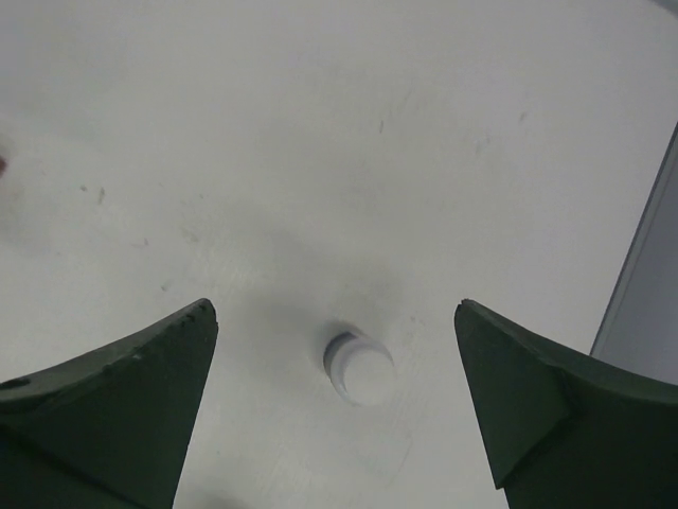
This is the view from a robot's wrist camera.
Please tell me whether the point at <182, 104> or the point at <116, 444> is farther from the camera.
=> point at <182, 104>
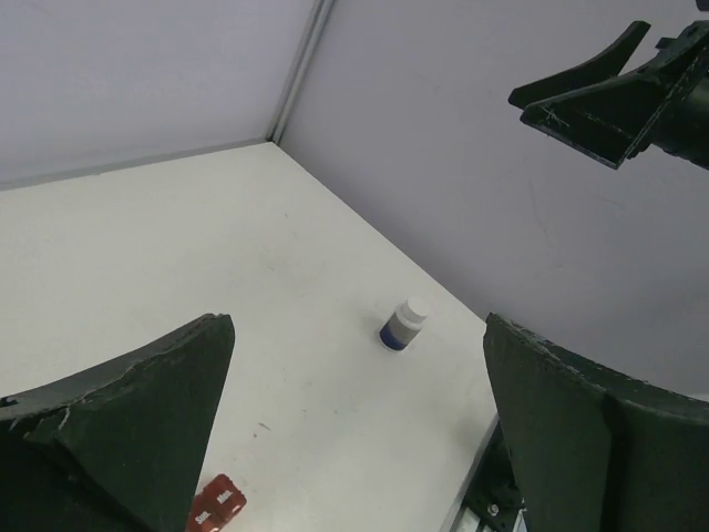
Please tell me whether the point at <18, 203> or the point at <144, 364> is farther from the camera.
=> point at <18, 203>
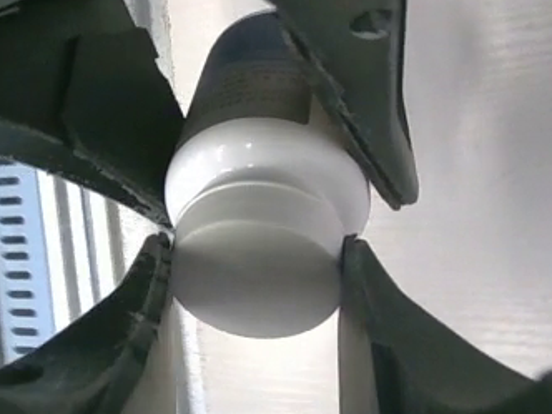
Please tell me whether the point at <107, 364> or the point at <340, 49> is farther from the camera.
=> point at <340, 49>
